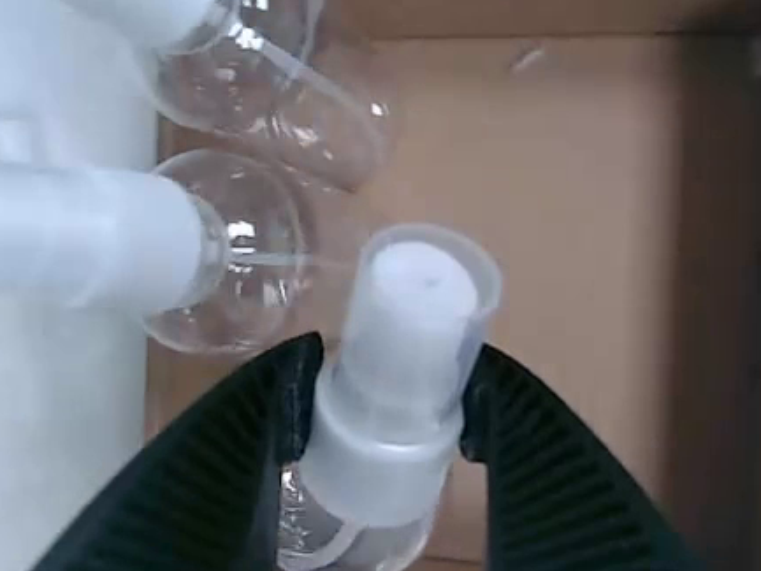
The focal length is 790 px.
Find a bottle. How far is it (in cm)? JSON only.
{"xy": [359, 498], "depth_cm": 13.1}
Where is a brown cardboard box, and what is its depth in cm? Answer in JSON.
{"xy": [630, 104], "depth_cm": 22.6}
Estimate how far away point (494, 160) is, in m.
0.233
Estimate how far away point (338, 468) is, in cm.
12.9
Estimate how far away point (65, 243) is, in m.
0.114
